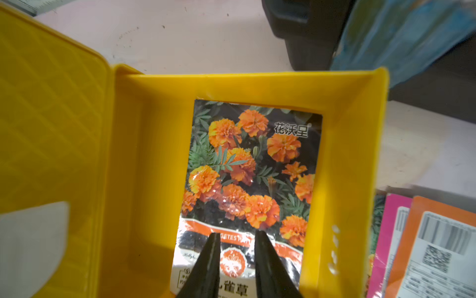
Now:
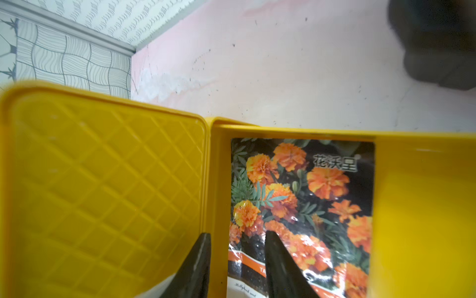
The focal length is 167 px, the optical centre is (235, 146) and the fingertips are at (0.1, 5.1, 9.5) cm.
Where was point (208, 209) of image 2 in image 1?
[112, 153]
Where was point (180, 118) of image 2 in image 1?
[73, 48]
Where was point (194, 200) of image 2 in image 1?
[93, 138]
